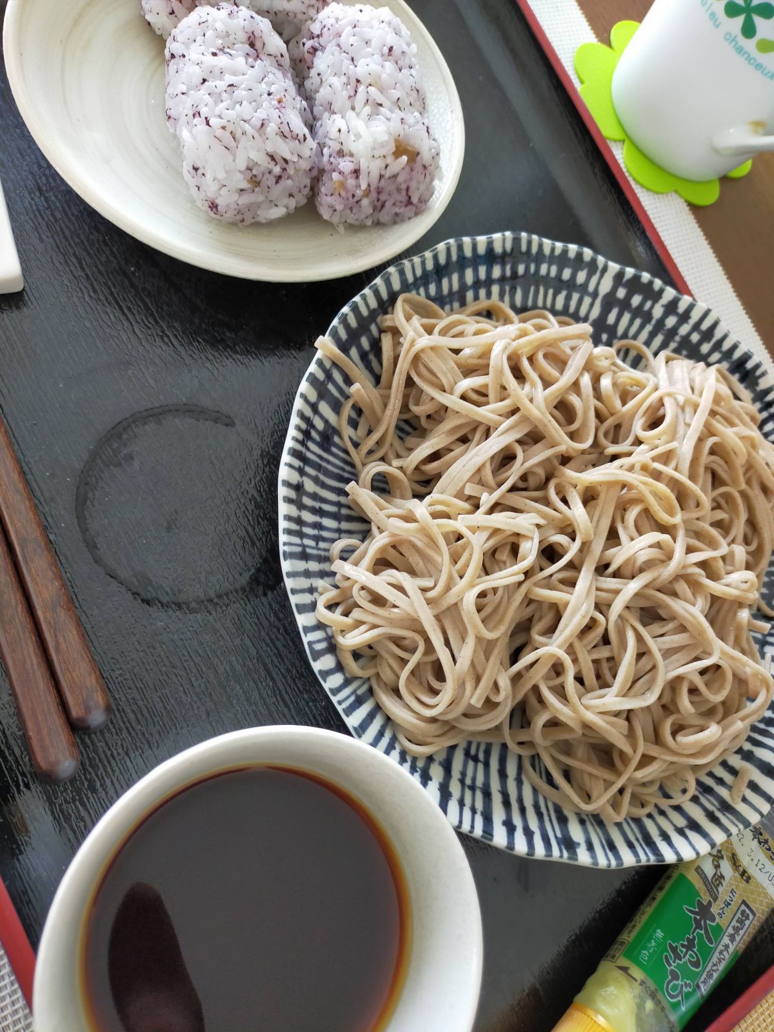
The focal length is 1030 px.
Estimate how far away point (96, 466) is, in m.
0.335
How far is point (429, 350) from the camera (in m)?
0.356
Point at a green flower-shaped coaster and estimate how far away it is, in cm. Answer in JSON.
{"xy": [612, 129], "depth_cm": 45.1}
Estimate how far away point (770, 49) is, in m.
0.385
